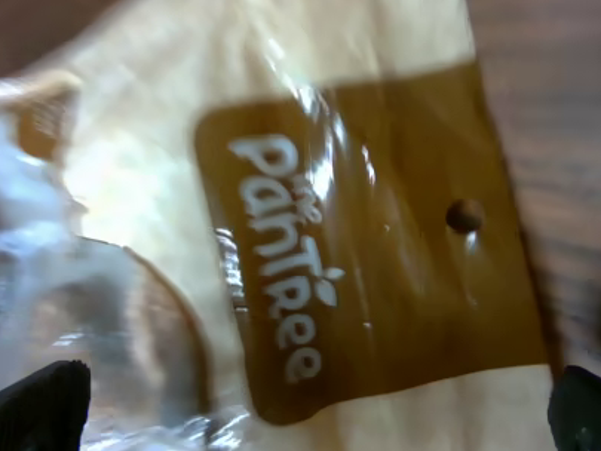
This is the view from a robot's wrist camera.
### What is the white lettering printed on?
A brown panel

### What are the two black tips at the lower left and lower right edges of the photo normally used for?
Gripping objects

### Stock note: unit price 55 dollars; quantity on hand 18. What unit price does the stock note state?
55 dollars

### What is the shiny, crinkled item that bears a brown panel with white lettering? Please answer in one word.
Package

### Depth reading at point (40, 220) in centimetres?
15.3

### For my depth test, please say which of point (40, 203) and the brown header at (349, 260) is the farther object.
point (40, 203)

